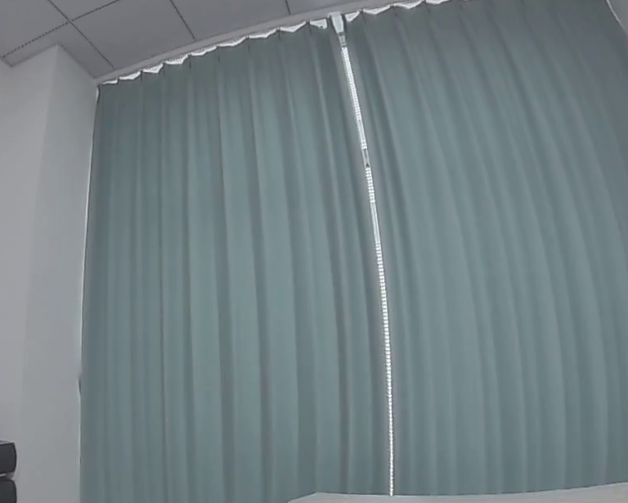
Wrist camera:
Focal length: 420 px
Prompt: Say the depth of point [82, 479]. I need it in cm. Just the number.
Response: 187

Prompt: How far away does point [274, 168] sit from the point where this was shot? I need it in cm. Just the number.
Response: 227

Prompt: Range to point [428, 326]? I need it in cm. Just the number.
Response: 192

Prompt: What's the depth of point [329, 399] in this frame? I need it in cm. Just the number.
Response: 188

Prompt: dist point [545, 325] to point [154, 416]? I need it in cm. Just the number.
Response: 192

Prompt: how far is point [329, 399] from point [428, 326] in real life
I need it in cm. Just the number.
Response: 54

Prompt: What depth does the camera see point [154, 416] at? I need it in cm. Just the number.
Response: 196

